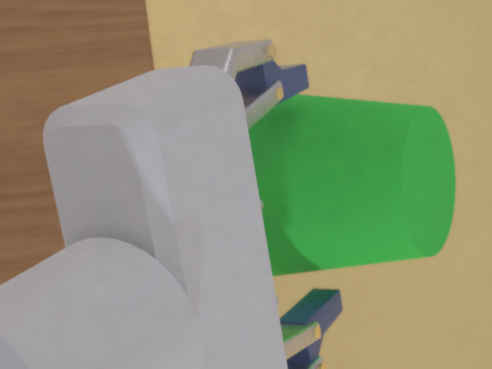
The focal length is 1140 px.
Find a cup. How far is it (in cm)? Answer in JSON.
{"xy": [352, 182], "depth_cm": 41.0}
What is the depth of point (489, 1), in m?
1.35
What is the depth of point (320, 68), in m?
1.30
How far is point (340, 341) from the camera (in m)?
1.24
